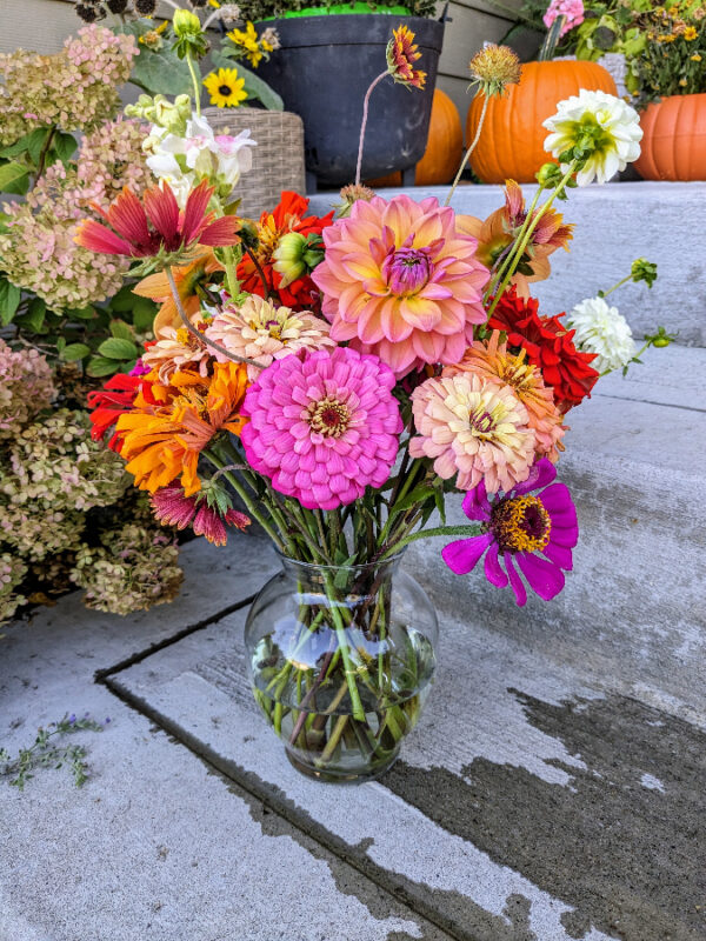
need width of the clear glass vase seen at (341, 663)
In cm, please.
16.1
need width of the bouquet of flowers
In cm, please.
32.7
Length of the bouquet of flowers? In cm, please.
53.0
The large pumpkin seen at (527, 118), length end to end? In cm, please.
28.6
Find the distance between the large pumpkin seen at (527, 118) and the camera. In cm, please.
170.0
